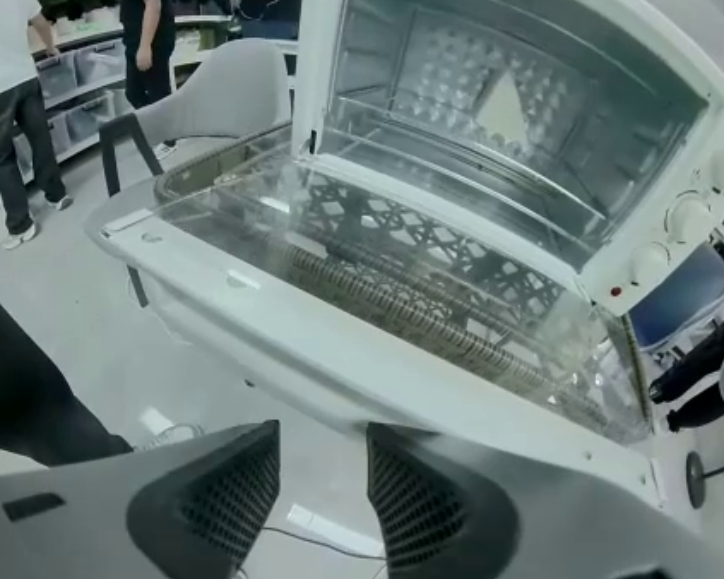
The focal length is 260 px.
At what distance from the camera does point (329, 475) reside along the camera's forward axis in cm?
63.8

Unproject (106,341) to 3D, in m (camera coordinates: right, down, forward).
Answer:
(-0.935, 0.188, 0.673)

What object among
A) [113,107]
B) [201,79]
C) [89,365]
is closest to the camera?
[201,79]

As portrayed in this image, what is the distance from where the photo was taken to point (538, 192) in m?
0.40

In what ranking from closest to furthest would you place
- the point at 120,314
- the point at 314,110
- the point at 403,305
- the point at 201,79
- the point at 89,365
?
the point at 403,305, the point at 314,110, the point at 201,79, the point at 89,365, the point at 120,314

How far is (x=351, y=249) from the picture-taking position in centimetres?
24.6

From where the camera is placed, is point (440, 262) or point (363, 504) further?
point (363, 504)

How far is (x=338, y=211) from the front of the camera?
281mm

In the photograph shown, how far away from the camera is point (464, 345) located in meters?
0.19

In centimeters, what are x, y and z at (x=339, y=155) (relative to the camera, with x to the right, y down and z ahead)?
(-2.5, -17.0, 30.6)

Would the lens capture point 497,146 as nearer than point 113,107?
Yes

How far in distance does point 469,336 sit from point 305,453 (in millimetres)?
687

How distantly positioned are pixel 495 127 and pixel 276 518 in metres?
0.97

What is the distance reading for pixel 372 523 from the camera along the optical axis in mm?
581

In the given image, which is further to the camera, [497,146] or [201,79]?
[201,79]

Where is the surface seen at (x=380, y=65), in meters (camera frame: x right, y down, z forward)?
(0.037, -0.324, 0.314)

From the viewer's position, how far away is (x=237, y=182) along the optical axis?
27.4cm

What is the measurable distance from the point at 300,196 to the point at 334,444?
70.2 centimetres

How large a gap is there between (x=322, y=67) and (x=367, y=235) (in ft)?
0.56

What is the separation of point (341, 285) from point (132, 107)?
290.1 centimetres

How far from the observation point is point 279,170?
313 millimetres

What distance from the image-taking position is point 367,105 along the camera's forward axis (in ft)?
1.11

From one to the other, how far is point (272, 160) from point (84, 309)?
1.11 m
